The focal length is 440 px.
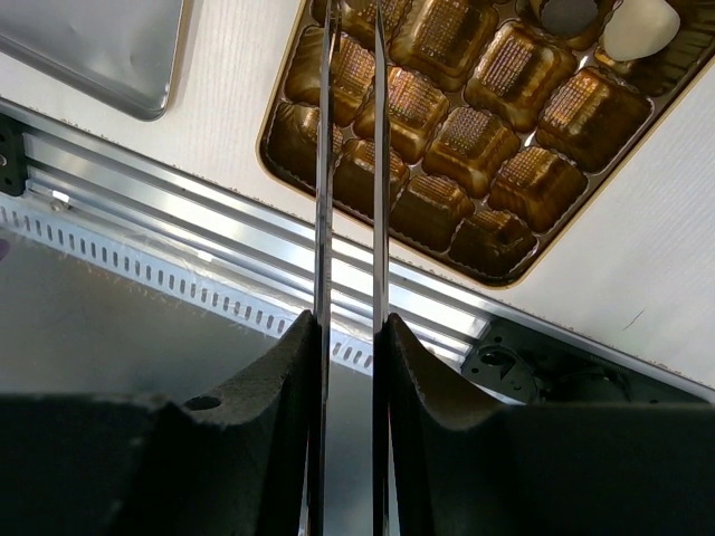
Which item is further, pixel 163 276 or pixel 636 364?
pixel 163 276

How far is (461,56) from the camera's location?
0.238 metres

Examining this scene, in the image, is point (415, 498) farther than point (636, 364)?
No

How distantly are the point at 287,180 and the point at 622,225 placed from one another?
0.224 m

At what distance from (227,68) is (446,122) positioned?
152 mm

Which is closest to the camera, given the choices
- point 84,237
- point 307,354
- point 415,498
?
point 415,498

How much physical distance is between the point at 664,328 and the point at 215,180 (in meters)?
0.362

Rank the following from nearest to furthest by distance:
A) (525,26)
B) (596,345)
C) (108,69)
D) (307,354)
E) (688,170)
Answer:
1. (307,354)
2. (525,26)
3. (688,170)
4. (108,69)
5. (596,345)

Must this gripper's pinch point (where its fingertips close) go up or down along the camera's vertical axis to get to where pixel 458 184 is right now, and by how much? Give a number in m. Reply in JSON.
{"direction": "up", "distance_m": 0.066}

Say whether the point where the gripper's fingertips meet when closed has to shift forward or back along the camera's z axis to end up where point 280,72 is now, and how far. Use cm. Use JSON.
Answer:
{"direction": "forward", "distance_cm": 8.1}

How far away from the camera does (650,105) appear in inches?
8.10

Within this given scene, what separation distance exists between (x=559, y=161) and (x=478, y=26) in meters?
0.088

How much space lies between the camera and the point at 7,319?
48.3 cm

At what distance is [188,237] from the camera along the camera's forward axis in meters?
0.373

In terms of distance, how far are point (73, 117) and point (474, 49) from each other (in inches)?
11.79

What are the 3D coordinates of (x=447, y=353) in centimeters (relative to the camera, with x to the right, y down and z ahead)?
(7.7, 7.4, 38.0)

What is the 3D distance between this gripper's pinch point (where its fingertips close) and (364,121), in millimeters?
139

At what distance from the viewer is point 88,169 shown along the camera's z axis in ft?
1.171

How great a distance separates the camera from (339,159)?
26.9 centimetres

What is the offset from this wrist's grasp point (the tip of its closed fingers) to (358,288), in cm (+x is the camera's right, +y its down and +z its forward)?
(0.2, 0.0, 21.7)

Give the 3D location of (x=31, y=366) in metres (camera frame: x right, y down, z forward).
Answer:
(-0.393, 0.119, 0.520)

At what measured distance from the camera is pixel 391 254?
34.3 centimetres

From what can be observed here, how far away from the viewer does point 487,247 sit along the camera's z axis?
275 mm

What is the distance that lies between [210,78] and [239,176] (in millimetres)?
71

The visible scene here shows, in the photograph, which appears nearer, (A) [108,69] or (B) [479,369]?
(A) [108,69]

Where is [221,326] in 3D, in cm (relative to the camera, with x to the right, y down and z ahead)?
(-13.3, 5.7, 42.3)

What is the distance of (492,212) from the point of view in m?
0.259
